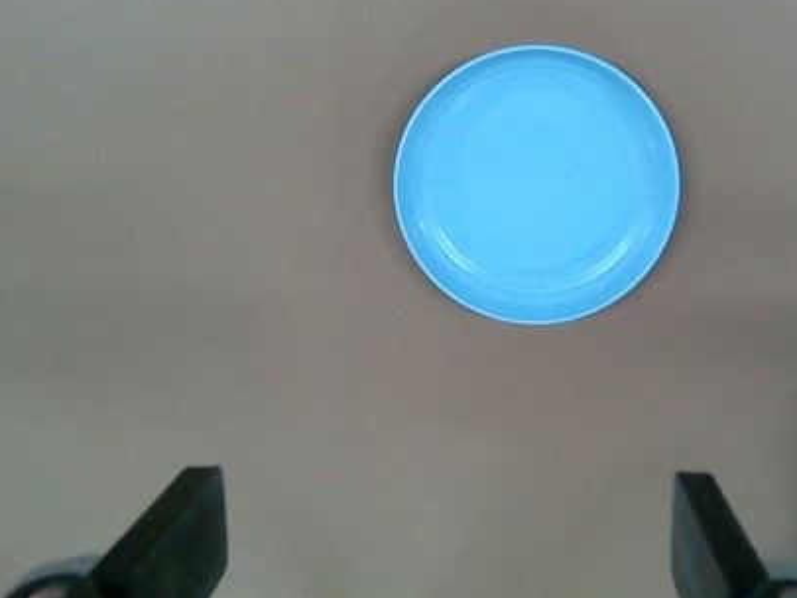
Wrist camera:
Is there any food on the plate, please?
No, the plate is empty.

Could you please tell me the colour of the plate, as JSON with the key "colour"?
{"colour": "blue"}

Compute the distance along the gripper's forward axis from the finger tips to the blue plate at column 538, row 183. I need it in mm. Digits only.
386

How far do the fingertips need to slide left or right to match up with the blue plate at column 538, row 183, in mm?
right by 37

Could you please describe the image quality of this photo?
The photo is slightly soft and grainy, though the main shapes are still clear.

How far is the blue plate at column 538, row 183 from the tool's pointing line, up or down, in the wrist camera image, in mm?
up by 36

